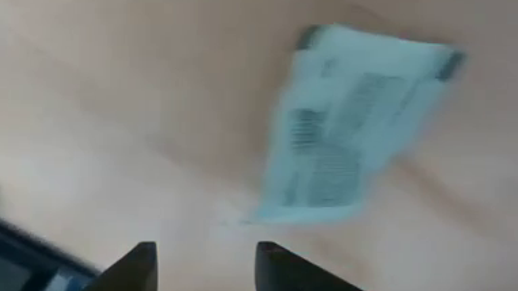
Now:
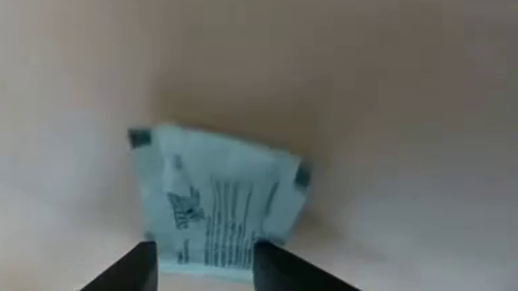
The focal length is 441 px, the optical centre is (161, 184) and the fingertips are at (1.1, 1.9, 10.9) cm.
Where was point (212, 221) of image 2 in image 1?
[329, 146]
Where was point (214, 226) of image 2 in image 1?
[328, 155]
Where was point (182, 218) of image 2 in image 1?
[302, 143]
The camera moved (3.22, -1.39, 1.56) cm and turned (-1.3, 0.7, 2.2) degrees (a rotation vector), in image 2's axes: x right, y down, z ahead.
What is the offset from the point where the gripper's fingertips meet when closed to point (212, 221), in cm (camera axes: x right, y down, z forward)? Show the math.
Match in image 1: (329, 146)
Lens distortion: small
With the camera's turn undone = (329, 146) rotated by (1.3, -0.7, -2.2) degrees = (321, 130)
Parallax in x = 321 - 212 = 109 px
Pixels from centre = 321 - 161 = 160 px
Depth = (focal length * move right - pixels from centre * move ahead) / parallax = (441 * 3.22 - 160 * 1.56) / 109 = (1420.02 - 249.6) / 109 = 1170.42 / 109 = 10.7 cm
Right of the camera = (x - centre x) * depth / focal length = (212 - 161) * 10.7 / 441 = 1.2 cm
Down from the camera = (y - centre y) * depth / focal length = (221 - 184) * 10.7 / 441 = 0.9 cm
Offset = (right, down, depth) - fingertips = (1.2, 0.9, 10.7) - (1.1, 1.9, 10.9) = (0.1, -1.0, -0.2) cm
Between the fingers? yes
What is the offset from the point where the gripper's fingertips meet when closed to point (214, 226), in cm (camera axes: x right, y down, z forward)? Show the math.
Match in image 1: (328, 155)
Lens distortion: small
With the camera's turn undone = (328, 155) rotated by (1.3, -0.7, -2.2) degrees = (321, 139)
Parallax in x = 321 - 214 = 107 px
Pixels from centre = 321 - 161 = 160 px
Depth = (focal length * move right - pixels from centre * move ahead) / parallax = (441 * 3.22 - 160 * 1.56) / 107 = (1420.02 - 249.6) / 107 = 1170.42 / 107 = 10.9 cm
Right of the camera = (x - centre x) * depth / focal length = (214 - 161) * 10.9 / 441 = 1.3 cm
Down from the camera = (y - centre y) * depth / focal length = (226 - 184) * 10.9 / 441 = 1.0 cm
Offset = (right, down, depth) - fingertips = (1.3, 1.0, 10.9) - (1.1, 1.9, 10.9) = (0.2, -0.9, 0.0) cm
Between the fingers? yes
